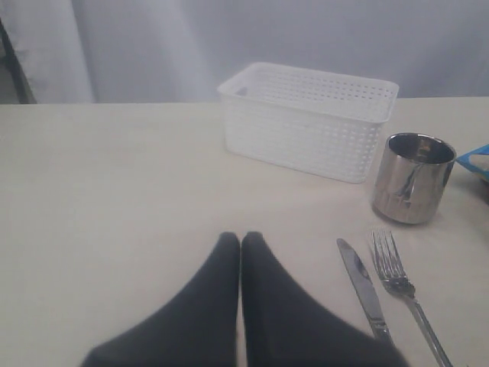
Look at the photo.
quick q: the white basket at (306, 133) or the steel cup at (412, 177), which is smaller in real life?
steel cup
The fork at (401, 286) is where the white basket at (306, 133) has to end up. Which way does it move, left or right?
right
On the screen, to get to the fork at (401, 286), which vertical direction does the white basket at (306, 133) need to take?
down
To get the steel cup at (412, 177) to the knife at (362, 286), which way does it have to go in the frame: down or up?
down
Measured against the steel cup at (412, 177), does the white basket at (306, 133) sit left or right in the frame?
left
